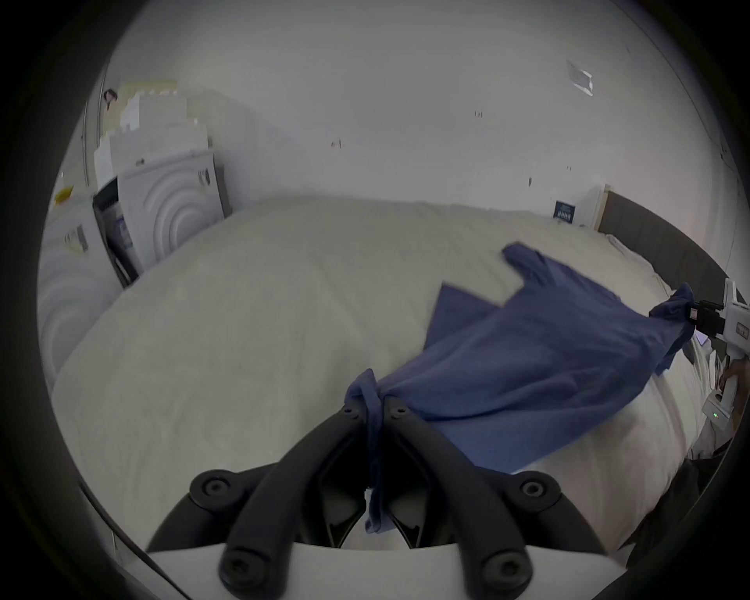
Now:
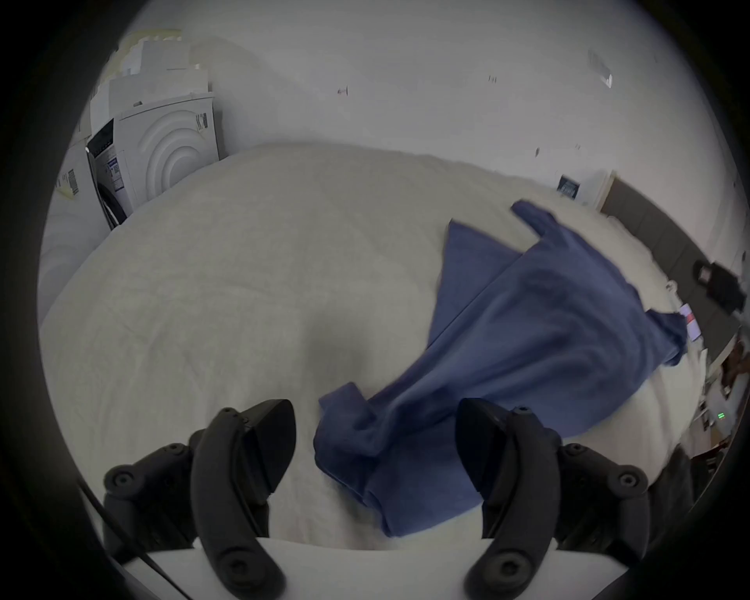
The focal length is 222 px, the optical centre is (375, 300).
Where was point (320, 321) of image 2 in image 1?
[314, 405]
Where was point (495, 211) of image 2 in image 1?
[484, 260]
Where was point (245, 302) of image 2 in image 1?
[251, 386]
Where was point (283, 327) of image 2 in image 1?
[284, 410]
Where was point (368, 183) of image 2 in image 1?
[360, 248]
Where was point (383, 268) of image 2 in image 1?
[370, 349]
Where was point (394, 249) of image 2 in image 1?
[382, 327]
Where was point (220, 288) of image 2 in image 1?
[228, 369]
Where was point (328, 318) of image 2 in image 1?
[322, 403]
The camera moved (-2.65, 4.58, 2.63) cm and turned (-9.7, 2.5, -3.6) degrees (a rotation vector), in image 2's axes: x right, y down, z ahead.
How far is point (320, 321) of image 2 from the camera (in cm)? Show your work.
In image 1: (314, 405)
Lens distortion: too large to triangulate
Estimated depth ~ 17.6 cm
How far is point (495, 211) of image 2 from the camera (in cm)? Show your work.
In image 1: (484, 260)
Lens distortion: too large to triangulate
Estimated depth ~ 38.6 cm
